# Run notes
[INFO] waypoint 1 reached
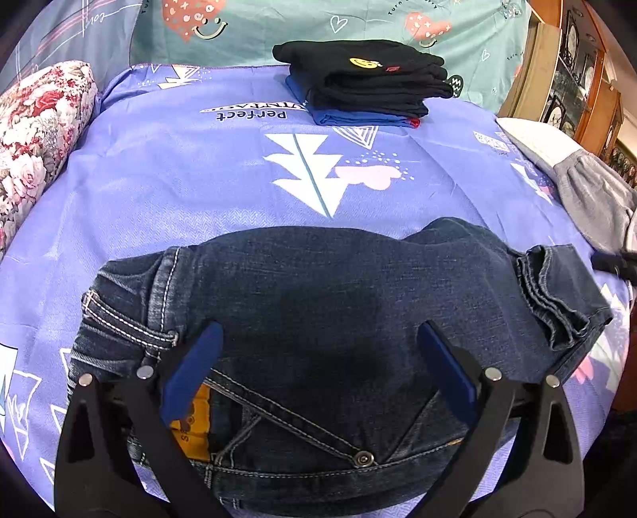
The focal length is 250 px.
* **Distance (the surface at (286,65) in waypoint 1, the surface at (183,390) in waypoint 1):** 63 cm
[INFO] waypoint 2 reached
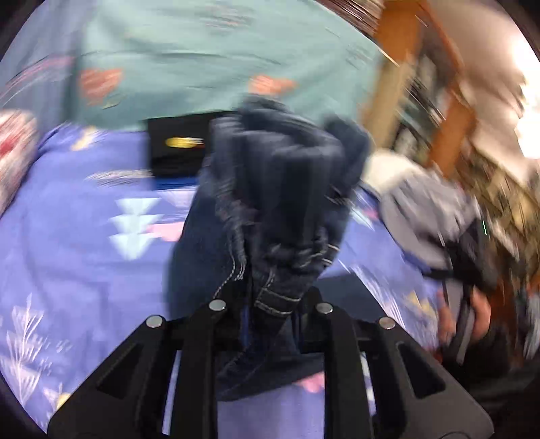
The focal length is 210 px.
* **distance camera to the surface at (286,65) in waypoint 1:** 46 cm
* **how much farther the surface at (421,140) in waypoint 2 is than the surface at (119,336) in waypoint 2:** 121 cm
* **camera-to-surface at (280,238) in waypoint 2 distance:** 9 cm
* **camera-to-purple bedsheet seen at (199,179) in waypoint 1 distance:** 23 cm
